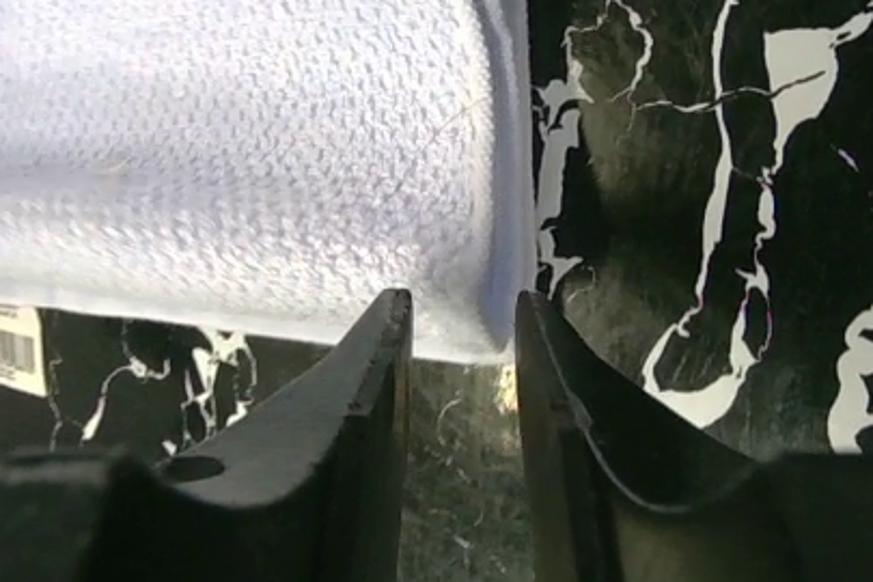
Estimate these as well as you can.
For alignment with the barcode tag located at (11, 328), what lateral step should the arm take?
I'd say 148 mm to the left.
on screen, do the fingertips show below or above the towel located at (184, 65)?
In the photo, the fingertips are below the towel located at (184, 65).
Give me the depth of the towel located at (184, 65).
Around 196 mm.
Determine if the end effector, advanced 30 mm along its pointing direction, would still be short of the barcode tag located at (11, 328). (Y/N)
Y
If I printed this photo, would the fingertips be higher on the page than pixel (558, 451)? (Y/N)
Y.
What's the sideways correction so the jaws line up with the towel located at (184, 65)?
About 65 mm to the left.
